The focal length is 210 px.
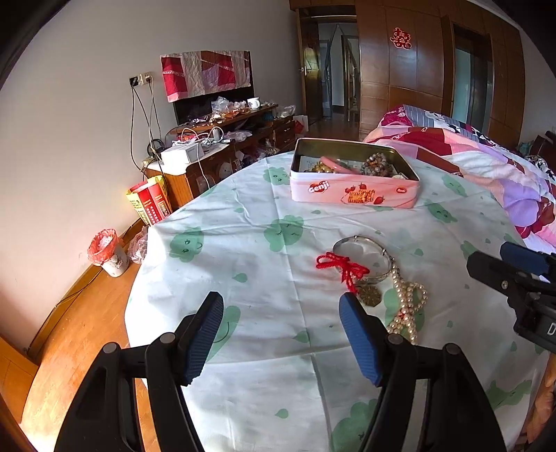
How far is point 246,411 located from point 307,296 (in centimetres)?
11.4

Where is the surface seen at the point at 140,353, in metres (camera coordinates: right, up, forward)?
(-0.056, -0.046, 0.064)

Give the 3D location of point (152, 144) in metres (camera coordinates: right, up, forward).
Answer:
(-0.865, 0.643, 1.152)

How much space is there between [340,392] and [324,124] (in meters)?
3.71

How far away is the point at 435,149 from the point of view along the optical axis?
64.1 centimetres

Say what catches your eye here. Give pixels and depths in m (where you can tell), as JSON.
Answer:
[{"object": "round table", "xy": [264, 348], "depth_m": 0.147}, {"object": "brass pendant", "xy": [369, 296], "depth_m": 0.183}, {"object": "red string", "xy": [342, 266]}, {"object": "pearl necklace", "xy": [407, 306]}, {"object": "silver bangle", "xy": [363, 257]}]

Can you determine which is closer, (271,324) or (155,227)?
(271,324)

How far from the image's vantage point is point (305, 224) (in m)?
0.27

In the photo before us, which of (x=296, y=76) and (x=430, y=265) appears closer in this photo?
(x=430, y=265)

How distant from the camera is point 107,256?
2.910ft

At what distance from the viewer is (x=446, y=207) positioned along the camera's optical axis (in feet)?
0.90

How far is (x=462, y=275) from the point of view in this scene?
181 millimetres

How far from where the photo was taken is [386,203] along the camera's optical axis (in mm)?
286

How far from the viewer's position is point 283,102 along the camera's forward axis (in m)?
2.32

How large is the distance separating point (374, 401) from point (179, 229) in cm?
28.5

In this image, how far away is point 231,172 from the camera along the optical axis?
1410mm

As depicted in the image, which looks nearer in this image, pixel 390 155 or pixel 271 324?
pixel 271 324

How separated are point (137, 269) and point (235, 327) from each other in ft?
3.88
